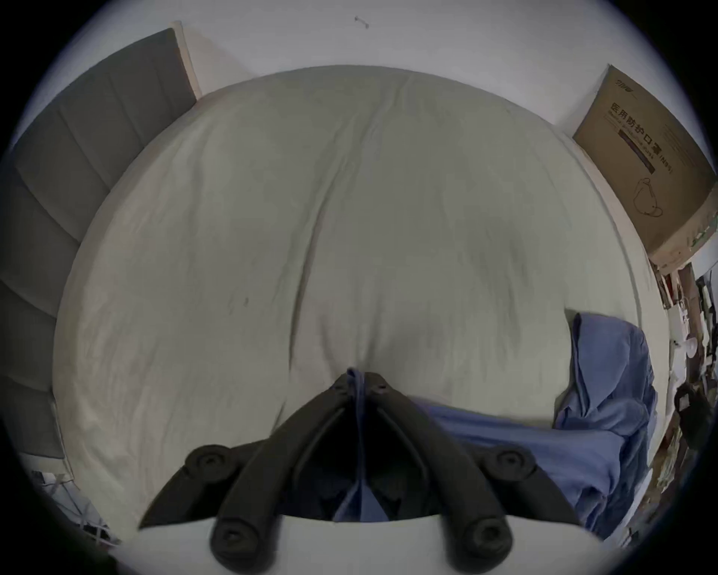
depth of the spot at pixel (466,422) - 4.2 inches.
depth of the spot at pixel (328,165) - 6.9 inches.
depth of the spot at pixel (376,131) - 8.1 inches.
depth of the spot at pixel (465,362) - 4.5 inches.
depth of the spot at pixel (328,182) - 6.5 inches.
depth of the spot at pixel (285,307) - 4.9 inches.
